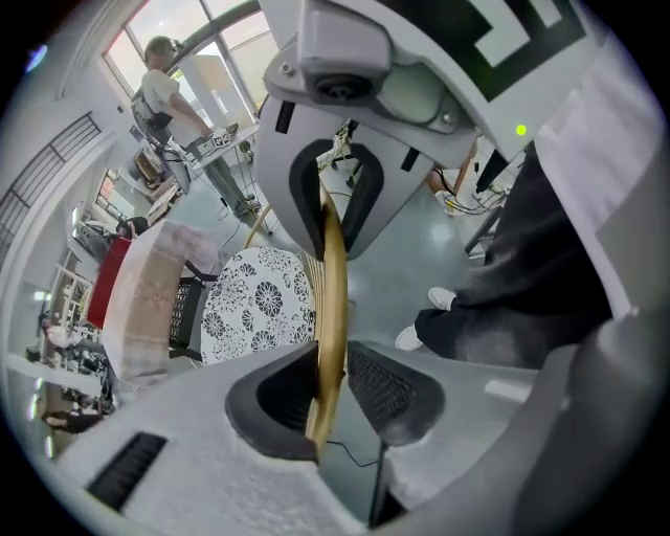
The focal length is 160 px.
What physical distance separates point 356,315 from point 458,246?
80.8 cm

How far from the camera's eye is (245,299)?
0.433m

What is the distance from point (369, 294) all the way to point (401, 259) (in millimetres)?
298

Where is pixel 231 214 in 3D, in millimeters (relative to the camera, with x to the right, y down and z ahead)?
(-1113, -543, 1492)

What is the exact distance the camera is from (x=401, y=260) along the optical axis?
0.912 meters

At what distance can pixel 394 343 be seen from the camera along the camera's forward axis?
2.453 ft

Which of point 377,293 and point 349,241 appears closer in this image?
point 349,241

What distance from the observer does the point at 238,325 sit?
405mm

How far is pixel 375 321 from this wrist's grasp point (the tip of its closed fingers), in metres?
0.765

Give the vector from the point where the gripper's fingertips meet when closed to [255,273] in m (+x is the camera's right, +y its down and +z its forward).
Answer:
(-0.242, -0.025, 0.331)

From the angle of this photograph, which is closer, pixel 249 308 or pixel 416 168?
pixel 416 168

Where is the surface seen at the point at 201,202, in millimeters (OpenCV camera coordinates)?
(-1936, -896, 1807)

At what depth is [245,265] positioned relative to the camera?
0.448 m

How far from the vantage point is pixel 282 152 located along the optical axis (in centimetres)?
6.9

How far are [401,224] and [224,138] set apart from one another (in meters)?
1.207

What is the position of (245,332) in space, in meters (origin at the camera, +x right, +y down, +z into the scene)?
(-0.254, 0.194, 0.394)

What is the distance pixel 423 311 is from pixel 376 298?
0.869 ft

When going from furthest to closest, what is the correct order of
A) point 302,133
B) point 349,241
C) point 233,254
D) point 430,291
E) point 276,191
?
point 233,254 → point 430,291 → point 349,241 → point 276,191 → point 302,133

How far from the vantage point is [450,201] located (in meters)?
0.977

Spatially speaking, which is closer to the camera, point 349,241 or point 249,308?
point 349,241

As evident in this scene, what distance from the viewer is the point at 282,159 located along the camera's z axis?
72 mm

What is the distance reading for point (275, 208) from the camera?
0.099 meters

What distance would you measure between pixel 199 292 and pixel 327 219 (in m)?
0.972

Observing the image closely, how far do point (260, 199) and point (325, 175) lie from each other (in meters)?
0.705

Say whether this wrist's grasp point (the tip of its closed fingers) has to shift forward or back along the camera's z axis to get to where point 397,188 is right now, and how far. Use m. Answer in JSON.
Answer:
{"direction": "back", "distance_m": 0.024}

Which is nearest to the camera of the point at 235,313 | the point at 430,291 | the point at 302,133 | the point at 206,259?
the point at 302,133

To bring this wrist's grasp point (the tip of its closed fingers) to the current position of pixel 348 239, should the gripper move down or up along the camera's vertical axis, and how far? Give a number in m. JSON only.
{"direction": "up", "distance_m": 0.072}
